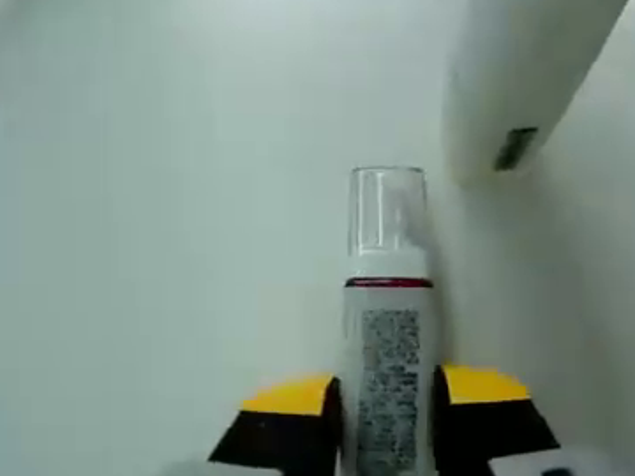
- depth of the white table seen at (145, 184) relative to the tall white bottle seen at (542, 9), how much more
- 11.0 cm
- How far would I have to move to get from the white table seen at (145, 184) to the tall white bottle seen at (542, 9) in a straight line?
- 17.7 cm
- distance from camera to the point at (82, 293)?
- 15.6 cm
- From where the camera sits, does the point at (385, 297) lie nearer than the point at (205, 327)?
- Yes
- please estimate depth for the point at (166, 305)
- 14.8 cm
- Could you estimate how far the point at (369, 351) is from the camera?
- 10.0 cm
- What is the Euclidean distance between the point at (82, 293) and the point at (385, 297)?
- 14.7 cm
